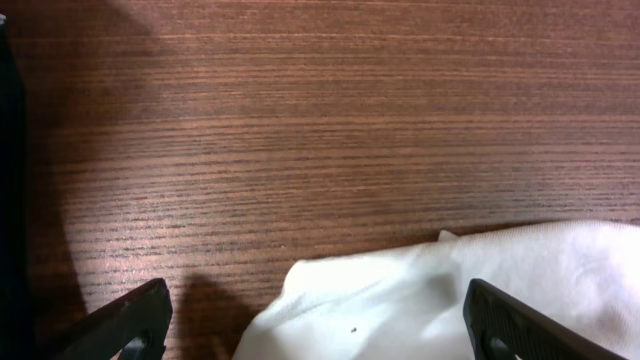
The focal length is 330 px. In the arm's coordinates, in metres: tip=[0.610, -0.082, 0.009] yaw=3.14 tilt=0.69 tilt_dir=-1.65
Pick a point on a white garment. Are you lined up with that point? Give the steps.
White garment: pixel (367, 306)
Going straight down, the gripper lands at: (315, 291)
Offset right in the image ≈ 0.018 m
Offset up in the image ≈ -0.005 m
Image right, in the arm's axes = (cos(yaw), sin(yaw)) = (cos(3.14), sin(3.14)) = (-1.000, 0.002)
Image up, in the arm's axes = (-sin(yaw), cos(yaw)) = (-0.002, -1.000)
Move = offset right × image right + offset up × image up = 0.018 × (-1.000, 0.002) + (-0.005) × (-0.002, -1.000) = (-0.018, 0.005) m
Target = tip + move = (0.610, -0.082) + (-0.018, 0.005) = (0.592, -0.077) m
Distance to move = √((-0.018)² + 0.005²) = 0.019 m
Lined up (within 0.02 m)? 0.019 < 0.02, so yes
